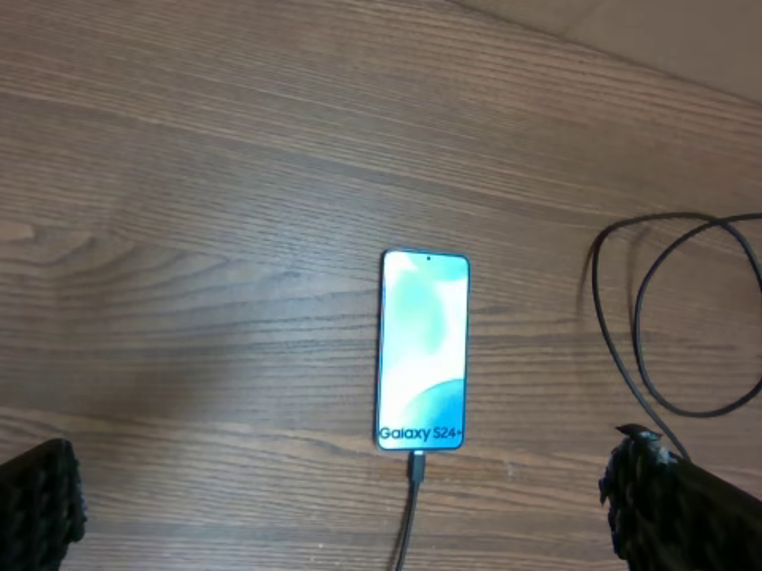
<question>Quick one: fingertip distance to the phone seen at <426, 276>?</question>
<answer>It measures 33.2 centimeters.</answer>
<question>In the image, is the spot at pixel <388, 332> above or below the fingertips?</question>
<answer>In the image, the spot at pixel <388, 332> is above the fingertips.</answer>
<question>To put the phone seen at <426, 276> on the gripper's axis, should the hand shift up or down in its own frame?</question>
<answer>You'd move down.</answer>
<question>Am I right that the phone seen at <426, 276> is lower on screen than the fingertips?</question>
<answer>No.</answer>
